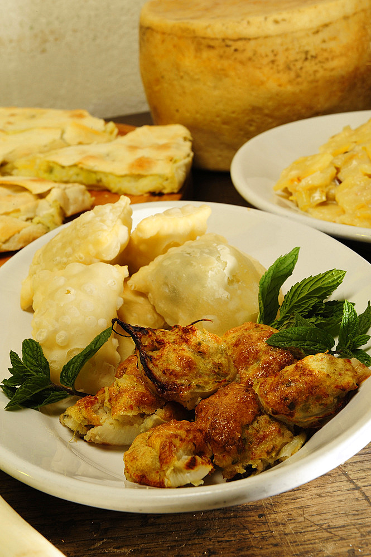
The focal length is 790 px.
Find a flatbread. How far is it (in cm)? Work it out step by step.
Position in the image: (120, 162)
Endpoints: (11, 171), (192, 156)
Size in pixels = √((192 − 11)² + (171 − 156)²) = 182 px
Real size ≈ 16.0 cm
Depth = focal length × real size ÷ size in pixels = 790 × 16.0 ÷ 182 = 69.5 cm
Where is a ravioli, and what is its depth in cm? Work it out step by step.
Position in the image: (202, 284)
Endpoints: (130, 279), (258, 288)
Size in pixels = √((258 − 130)² + (288 − 279)²) = 128 px
Real size ≈ 7.1 cm
Depth = focal length × real size ÷ size in pixels = 790 × 7.1 ÷ 128 = 43.8 cm
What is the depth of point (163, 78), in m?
0.708
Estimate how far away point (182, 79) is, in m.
0.689
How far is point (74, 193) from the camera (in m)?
0.643
